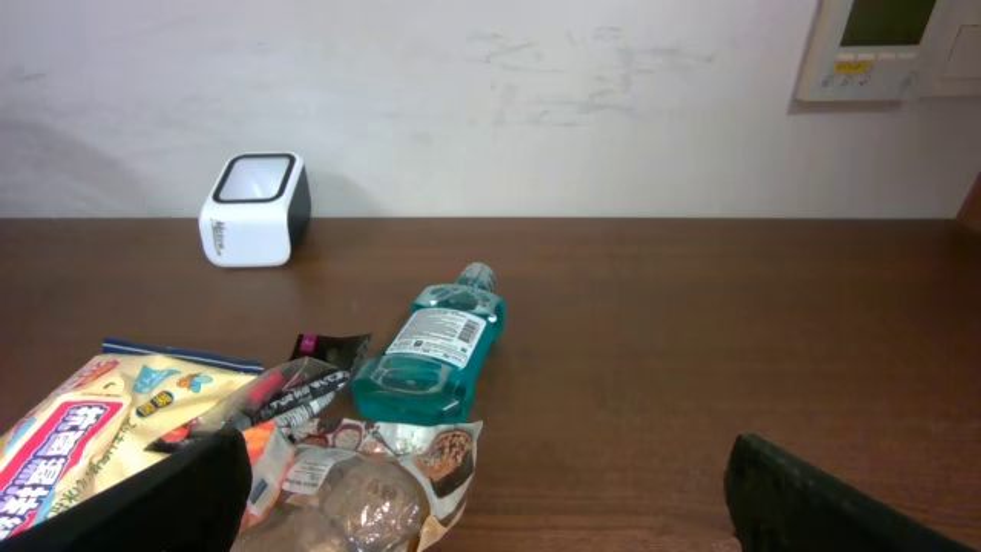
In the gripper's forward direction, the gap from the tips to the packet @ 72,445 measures 13 cm.
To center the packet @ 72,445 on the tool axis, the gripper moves 22 cm left and 12 cm down.
